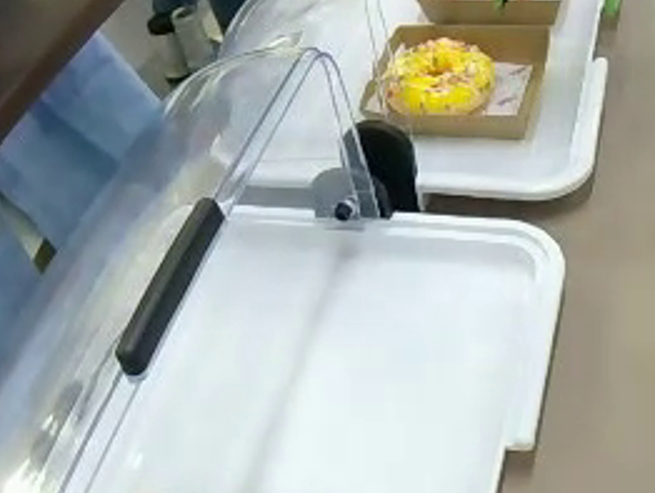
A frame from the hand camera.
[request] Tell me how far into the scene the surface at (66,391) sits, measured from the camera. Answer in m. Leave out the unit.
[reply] 0.370
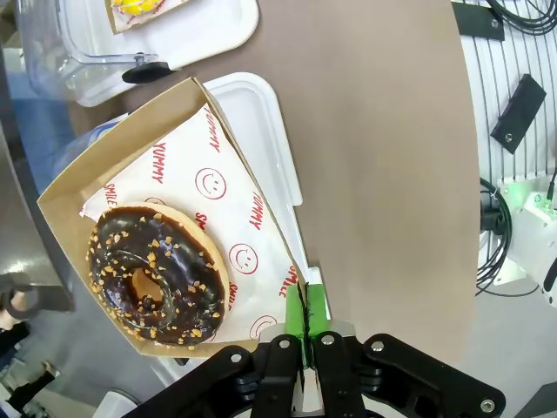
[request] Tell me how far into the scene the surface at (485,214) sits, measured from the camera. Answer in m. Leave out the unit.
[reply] 0.511
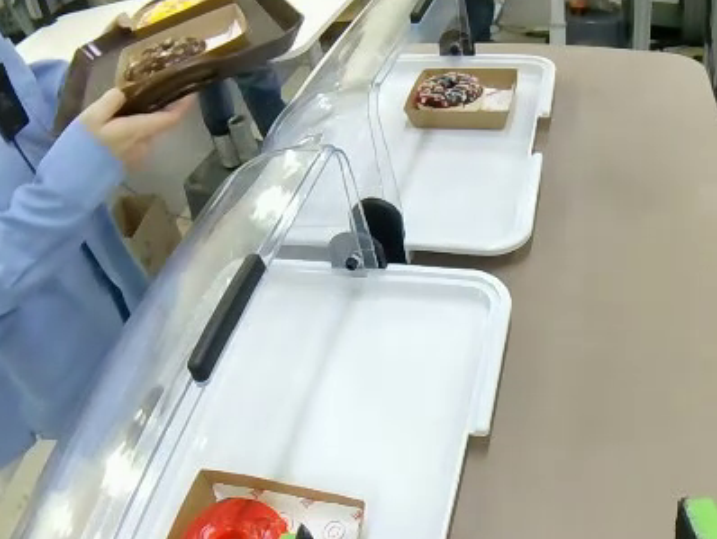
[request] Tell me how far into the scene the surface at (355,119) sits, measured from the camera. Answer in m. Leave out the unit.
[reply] 0.581
